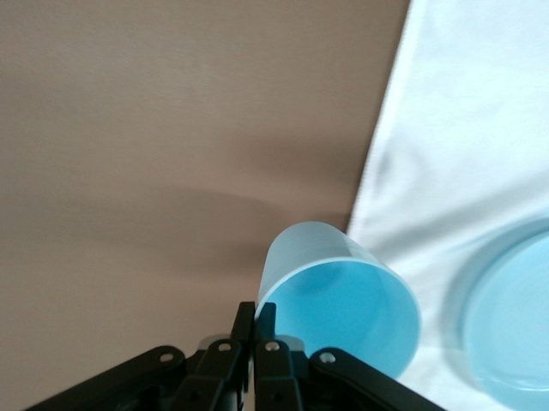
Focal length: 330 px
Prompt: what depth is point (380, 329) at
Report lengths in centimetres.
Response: 17.4

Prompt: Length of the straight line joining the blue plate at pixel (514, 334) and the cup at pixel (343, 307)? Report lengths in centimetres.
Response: 19.8

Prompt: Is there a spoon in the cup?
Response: No, there is no spoon in the cup.

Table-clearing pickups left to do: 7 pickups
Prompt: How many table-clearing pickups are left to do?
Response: There are 7 pickups left to do.

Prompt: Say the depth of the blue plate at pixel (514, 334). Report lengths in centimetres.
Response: 29.1

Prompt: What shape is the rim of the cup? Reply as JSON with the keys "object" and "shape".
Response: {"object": "cup rim", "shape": "round"}

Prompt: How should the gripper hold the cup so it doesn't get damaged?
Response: Grip it gently by the side wall so that it doesn't get crushed.

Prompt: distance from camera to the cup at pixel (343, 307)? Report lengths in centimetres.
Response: 20.1

